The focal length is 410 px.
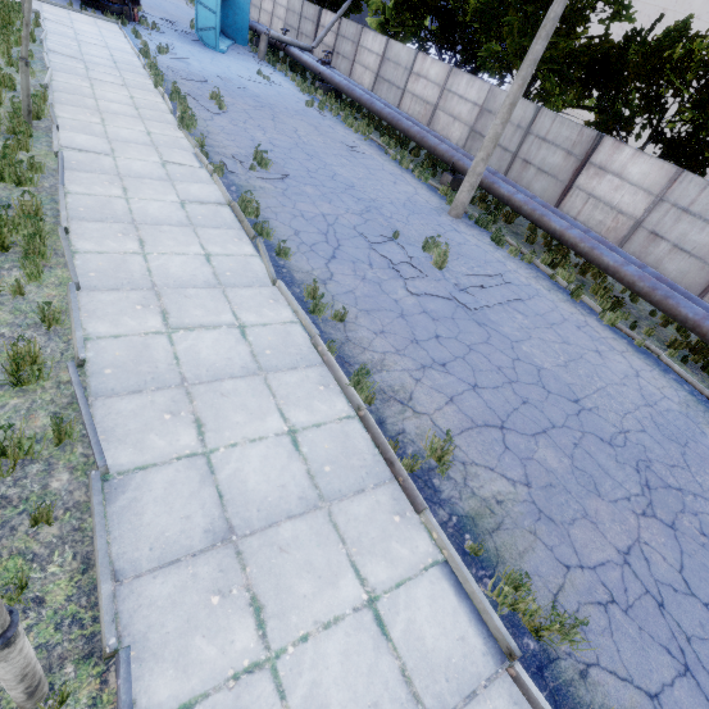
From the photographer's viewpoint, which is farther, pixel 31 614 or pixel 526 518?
pixel 526 518

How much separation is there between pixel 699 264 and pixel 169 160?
603 inches

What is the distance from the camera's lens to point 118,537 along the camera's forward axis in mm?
3681

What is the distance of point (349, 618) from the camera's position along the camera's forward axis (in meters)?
3.82

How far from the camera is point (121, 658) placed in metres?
3.04

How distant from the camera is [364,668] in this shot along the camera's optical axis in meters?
3.59

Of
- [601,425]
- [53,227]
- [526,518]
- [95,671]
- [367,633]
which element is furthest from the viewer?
[601,425]

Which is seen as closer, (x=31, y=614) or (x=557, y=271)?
(x=31, y=614)

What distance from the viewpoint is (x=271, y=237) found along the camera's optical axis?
8403mm

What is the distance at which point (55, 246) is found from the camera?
20.3ft

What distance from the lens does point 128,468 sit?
4.15m

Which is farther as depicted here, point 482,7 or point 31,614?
point 482,7

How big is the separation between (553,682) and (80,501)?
4668mm

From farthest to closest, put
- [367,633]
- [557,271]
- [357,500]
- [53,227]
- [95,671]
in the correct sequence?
1. [557,271]
2. [53,227]
3. [357,500]
4. [367,633]
5. [95,671]

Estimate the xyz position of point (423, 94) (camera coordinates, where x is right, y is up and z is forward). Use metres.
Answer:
(3.58, 13.45, 20.41)

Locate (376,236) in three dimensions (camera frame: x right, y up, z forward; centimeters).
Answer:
(56, 302, 1027)

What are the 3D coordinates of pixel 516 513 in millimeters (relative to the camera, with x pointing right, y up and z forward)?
(2050, -1996, 5294)

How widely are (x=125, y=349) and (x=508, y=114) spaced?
12000mm

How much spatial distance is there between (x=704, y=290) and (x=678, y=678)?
12.0m

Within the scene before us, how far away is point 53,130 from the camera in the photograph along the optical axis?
867cm

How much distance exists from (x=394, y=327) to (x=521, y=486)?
10.9 ft

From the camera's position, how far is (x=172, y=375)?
203 inches

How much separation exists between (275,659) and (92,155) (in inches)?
390
